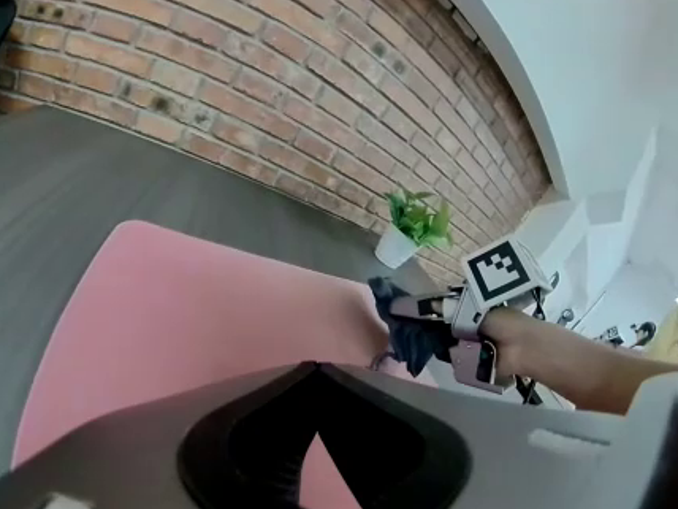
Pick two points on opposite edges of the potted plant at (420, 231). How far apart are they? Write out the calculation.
Actual size: about 15.2 cm
Opposite edges: (388, 227), (448, 235)
Size in the image = sqrt((448 - 388)^2 + (235 - 227)^2) = 61 px
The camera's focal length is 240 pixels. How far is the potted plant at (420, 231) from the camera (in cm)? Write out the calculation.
Depth = focal length * actual size / size in the image = 240 * 15.2 / 61 = 59.8 cm
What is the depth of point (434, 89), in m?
0.550
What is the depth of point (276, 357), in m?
0.223
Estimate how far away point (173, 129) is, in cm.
46.6
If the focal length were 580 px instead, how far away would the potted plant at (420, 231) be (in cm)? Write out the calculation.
Depth = focal length * actual size / size in the image = 580 * 15.2 / 61 = 144.5 cm
